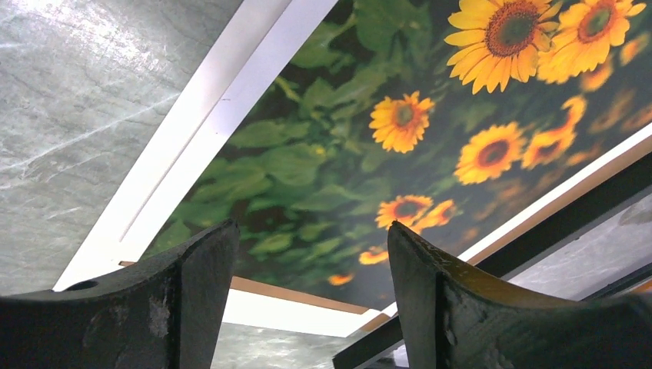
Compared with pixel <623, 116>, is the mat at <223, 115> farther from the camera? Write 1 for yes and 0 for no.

0

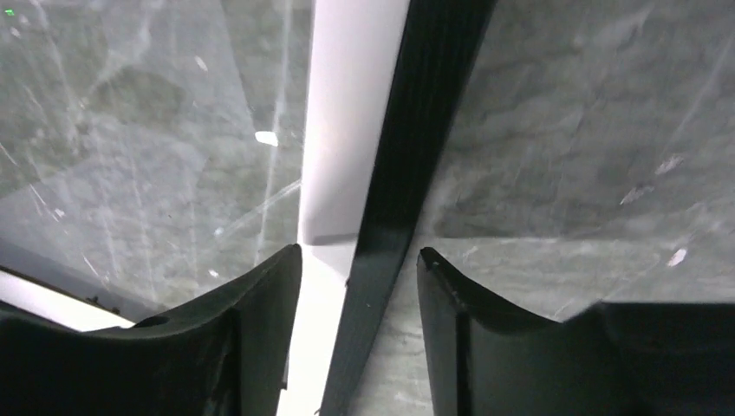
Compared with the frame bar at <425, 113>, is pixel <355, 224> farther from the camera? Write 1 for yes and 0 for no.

1

